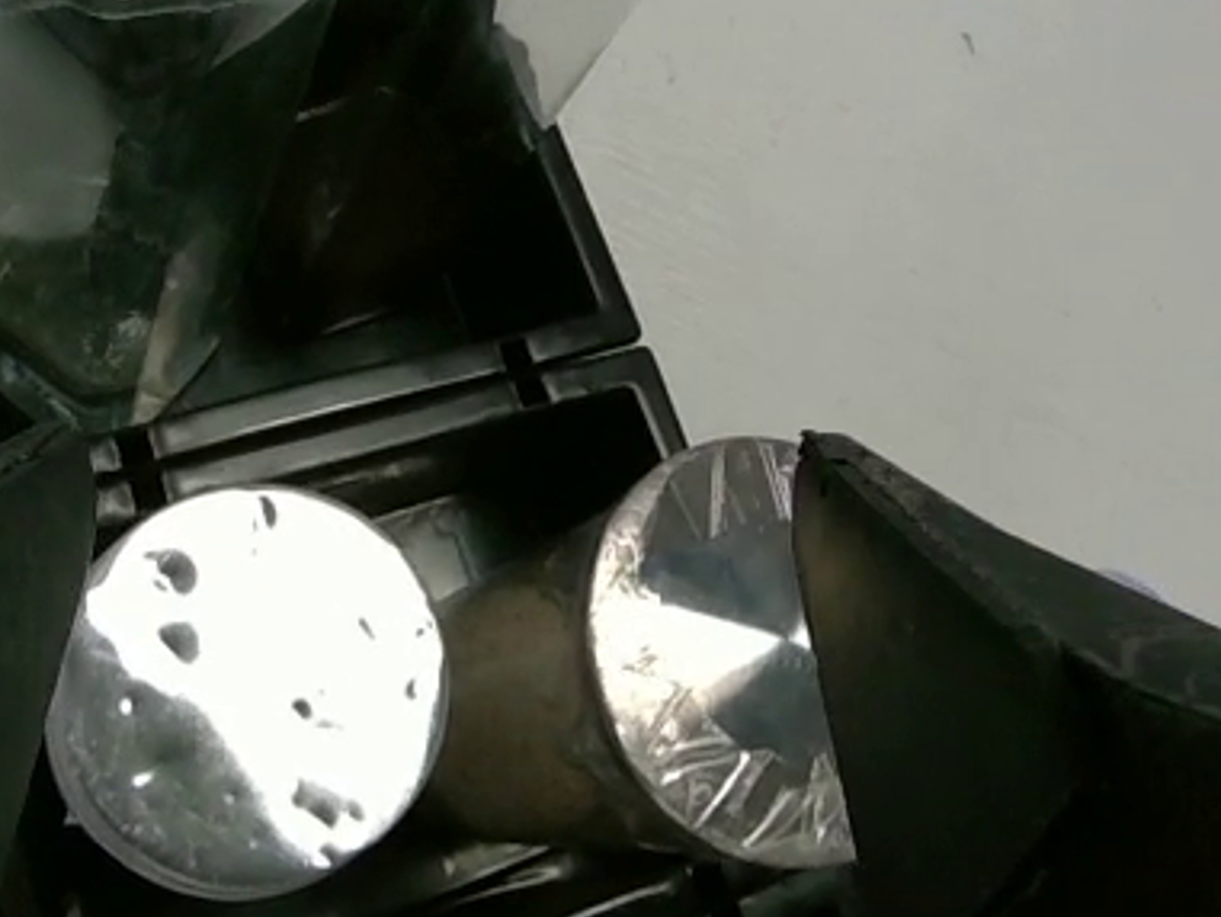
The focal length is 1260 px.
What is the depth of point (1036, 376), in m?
0.45
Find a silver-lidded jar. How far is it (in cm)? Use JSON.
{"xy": [245, 706], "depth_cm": 18.2}
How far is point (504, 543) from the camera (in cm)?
33.8
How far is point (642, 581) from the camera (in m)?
0.20
